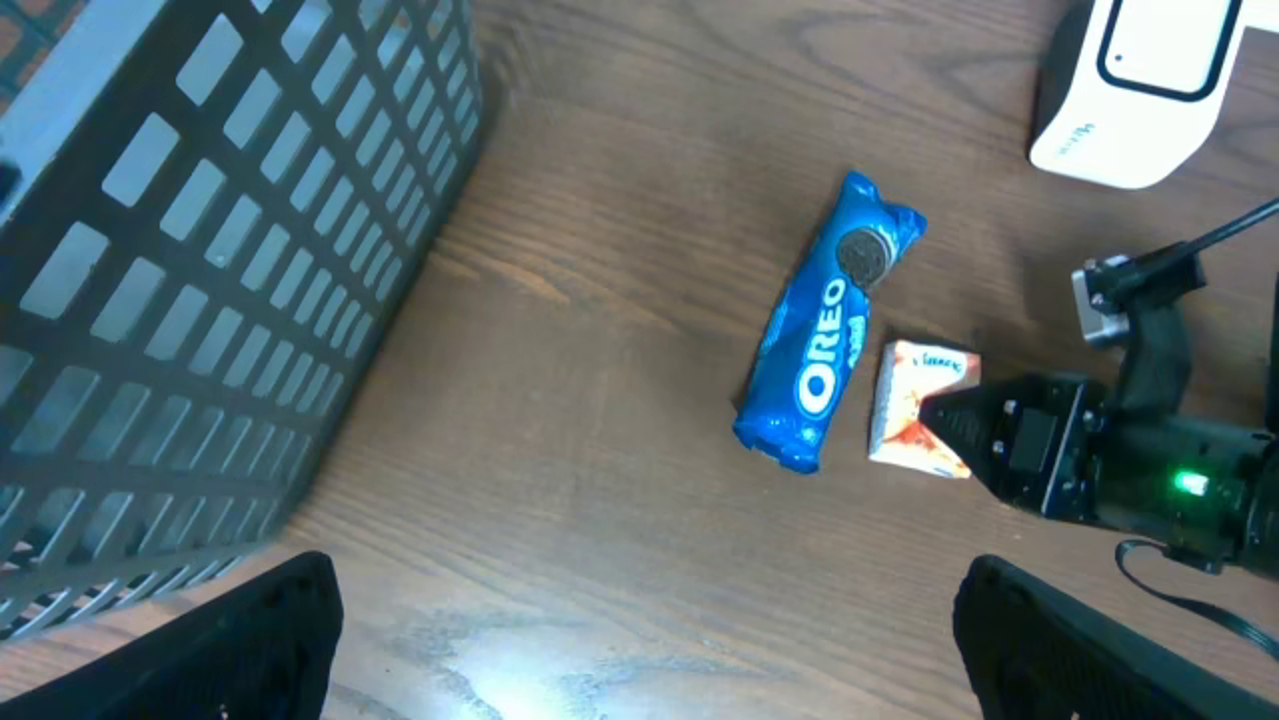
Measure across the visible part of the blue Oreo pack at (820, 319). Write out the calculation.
Physical span ~ 5.7 cm
Edges: (780, 301), (864, 339)
Apparent span = sqrt((864 - 780)**2 + (339 - 301)**2) = 92 px
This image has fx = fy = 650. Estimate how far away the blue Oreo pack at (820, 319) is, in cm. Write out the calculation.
Distance = focal length * physical span / apparent span = 650 * 5.7 / 92 = 40.3 cm
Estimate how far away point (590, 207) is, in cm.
44.3
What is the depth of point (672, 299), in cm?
42.5
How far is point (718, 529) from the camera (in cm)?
38.6
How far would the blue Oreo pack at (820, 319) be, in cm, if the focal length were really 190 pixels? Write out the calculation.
Distance = focal length * physical span / apparent span = 190 * 5.7 / 92 = 11.8 cm
